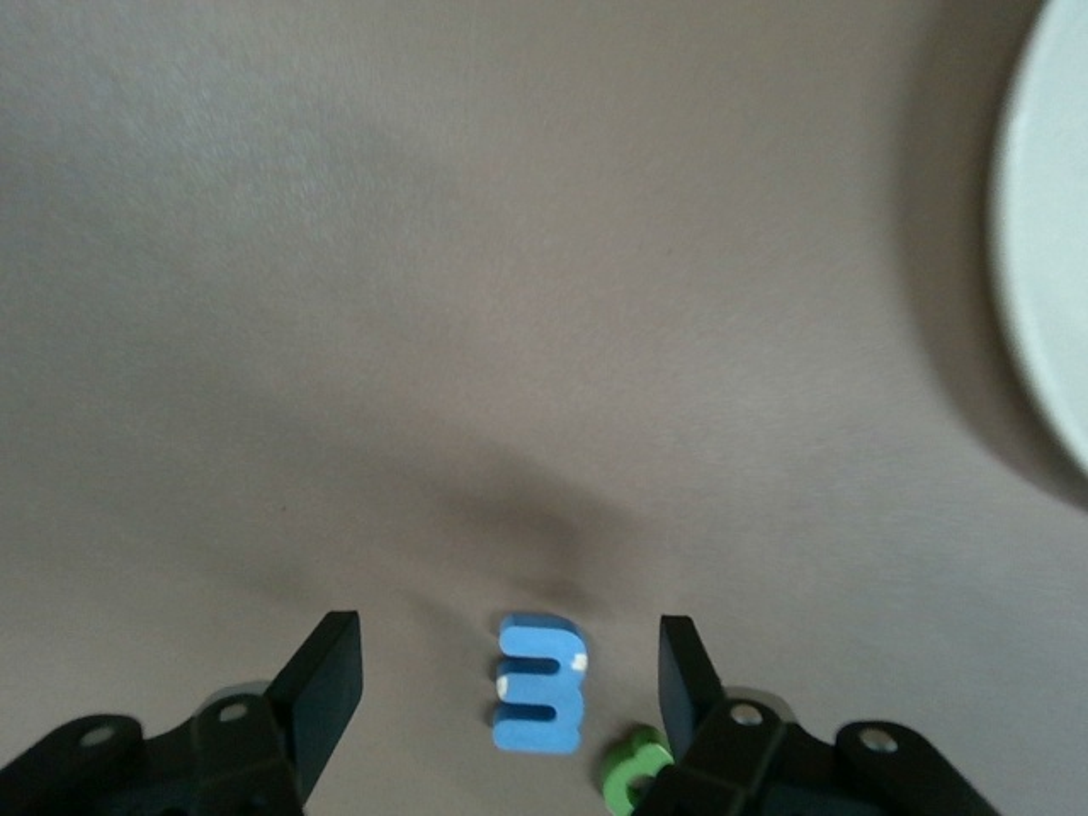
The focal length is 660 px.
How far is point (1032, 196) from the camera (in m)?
0.156
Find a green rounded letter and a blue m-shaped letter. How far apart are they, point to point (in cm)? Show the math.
Green rounded letter: pixel (634, 769), depth ≈ 18.1 cm
Blue m-shaped letter: pixel (544, 684), depth ≈ 17.6 cm
Difference across the image ≈ 3.6 cm
Depth difference = 18.1 - 17.6 = 0.5 cm
Total distance = √(difference across the image² + depth difference²) = √(3.6² + 0.5²) = 3.6 cm
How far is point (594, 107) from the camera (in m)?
0.162
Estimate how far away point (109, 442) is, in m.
0.171
